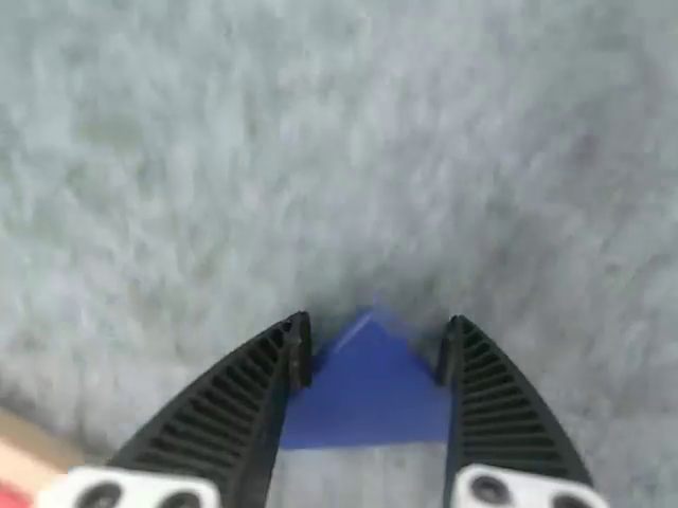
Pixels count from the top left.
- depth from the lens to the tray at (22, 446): 4.4 inches
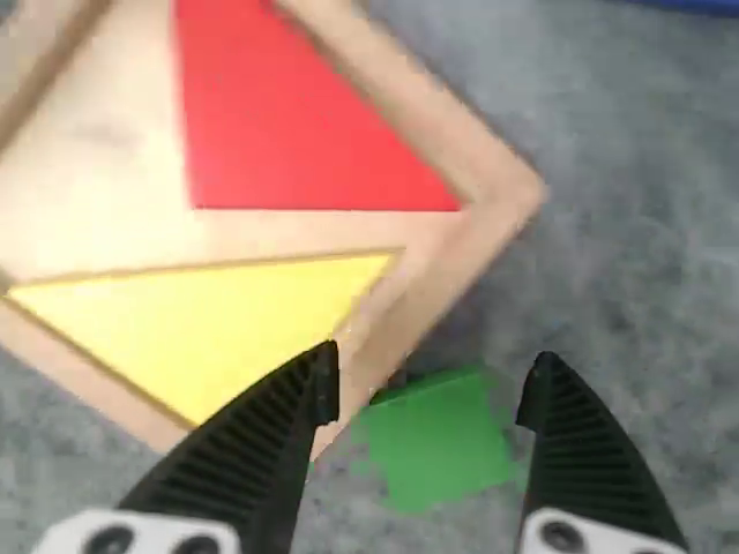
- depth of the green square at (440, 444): 5.8 inches
